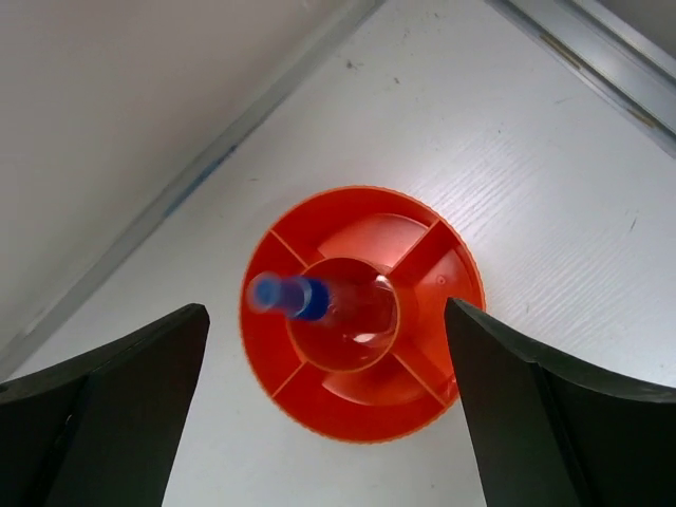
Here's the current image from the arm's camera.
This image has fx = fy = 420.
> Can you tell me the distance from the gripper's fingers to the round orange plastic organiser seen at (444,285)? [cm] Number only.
14.7
